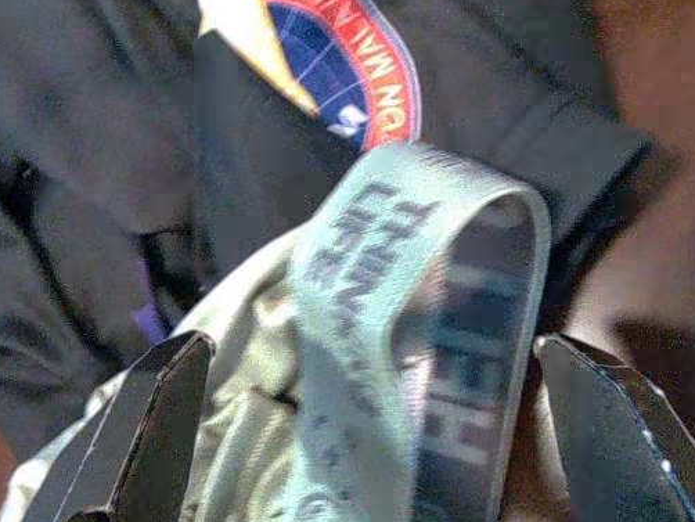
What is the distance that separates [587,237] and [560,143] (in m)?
0.02

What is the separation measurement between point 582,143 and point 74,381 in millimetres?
182

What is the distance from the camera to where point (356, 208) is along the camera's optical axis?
0.398ft

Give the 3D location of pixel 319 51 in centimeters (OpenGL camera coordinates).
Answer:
(-0.8, 5.5, -15.0)

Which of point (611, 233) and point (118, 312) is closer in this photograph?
point (611, 233)

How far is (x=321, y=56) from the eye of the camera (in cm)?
15.0

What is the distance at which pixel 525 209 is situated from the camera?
0.12 metres

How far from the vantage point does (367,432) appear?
11.4 cm

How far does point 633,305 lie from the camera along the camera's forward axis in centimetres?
13.4

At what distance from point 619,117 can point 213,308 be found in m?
0.11

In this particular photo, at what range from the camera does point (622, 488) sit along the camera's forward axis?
0.258 feet

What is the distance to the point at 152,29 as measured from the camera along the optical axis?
0.615 feet

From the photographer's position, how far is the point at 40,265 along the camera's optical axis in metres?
0.20

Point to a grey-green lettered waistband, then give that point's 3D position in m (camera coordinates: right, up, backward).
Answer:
(431,323), at (0.020, -0.015, -0.134)

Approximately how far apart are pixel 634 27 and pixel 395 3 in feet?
0.20

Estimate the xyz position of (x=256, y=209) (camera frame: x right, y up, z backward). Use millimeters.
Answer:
(-25, 14, -157)

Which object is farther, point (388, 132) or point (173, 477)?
point (388, 132)

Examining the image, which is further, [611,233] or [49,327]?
[49,327]
